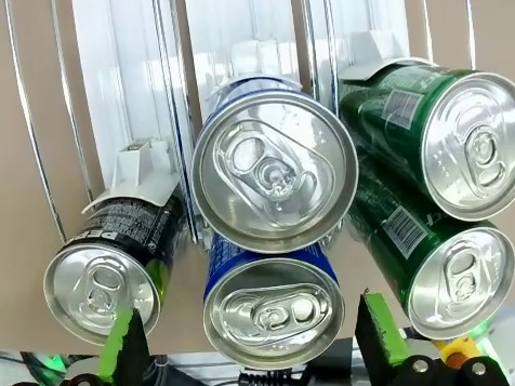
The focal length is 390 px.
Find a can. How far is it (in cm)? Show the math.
Location: (275, 163)
Edge pixels: (248, 249), (301, 92)
Span in pixels = sqrt((301 - 248)**2 + (249 - 92)**2) = 166 px
True span ~ 5.1 cm
Depth = focal length * true span / span in pixels = 390 * 5.1 / 166 = 12.0 cm
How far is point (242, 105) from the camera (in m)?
0.11
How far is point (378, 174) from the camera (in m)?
0.19
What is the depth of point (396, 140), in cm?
13.3
